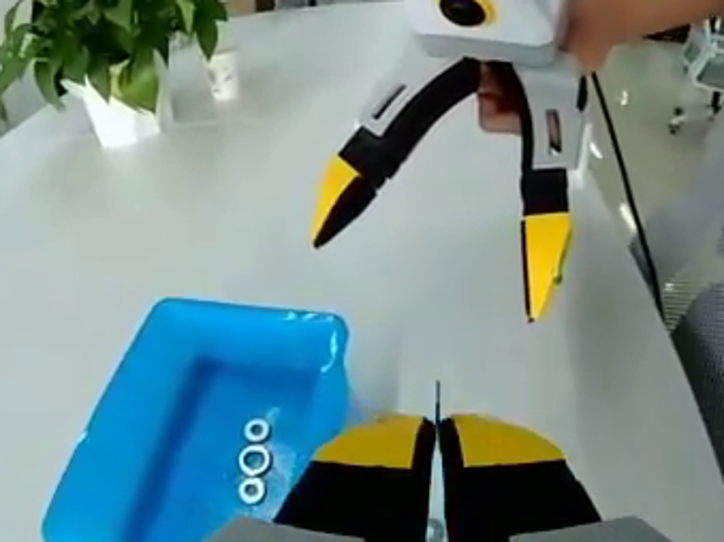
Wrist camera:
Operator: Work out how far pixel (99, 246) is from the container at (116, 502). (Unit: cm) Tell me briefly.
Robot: 28.7 cm or so.
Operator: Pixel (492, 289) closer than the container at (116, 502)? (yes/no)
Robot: no
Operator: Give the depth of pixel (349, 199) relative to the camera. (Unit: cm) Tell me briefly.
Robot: 24.3 cm.
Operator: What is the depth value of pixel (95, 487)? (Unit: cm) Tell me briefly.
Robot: Somewhere near 18.2 cm.
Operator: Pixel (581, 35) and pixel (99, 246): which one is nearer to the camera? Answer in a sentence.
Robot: Pixel (581, 35) sits closer.
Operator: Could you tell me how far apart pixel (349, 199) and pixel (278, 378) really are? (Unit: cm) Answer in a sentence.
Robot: They're about 11.6 cm apart.
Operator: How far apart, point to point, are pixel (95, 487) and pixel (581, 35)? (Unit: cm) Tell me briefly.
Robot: Somewhere around 36.0 cm.
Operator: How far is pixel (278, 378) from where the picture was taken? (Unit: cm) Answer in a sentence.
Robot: Pixel (278, 378) sits about 26.6 cm away.
